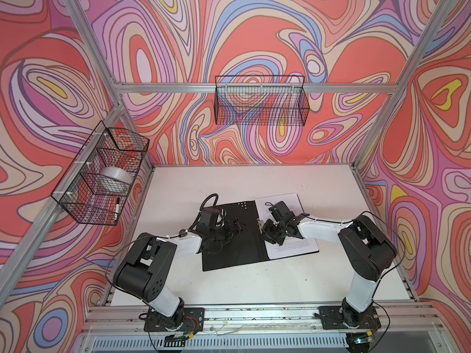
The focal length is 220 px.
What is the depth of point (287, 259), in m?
0.897
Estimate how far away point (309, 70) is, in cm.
90.4
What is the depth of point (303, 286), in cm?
82.6
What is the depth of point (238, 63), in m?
0.874
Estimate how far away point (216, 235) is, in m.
0.796
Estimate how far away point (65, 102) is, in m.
0.678
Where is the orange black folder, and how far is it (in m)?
(249, 246), 0.916 m
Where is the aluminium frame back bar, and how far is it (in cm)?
(291, 88), 90.4 cm
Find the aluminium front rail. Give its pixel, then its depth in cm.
(100, 319), 75.7 cm
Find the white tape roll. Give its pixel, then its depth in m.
(114, 180), 0.709 m
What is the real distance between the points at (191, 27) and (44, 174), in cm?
67.9
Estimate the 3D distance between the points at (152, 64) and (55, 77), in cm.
33.6
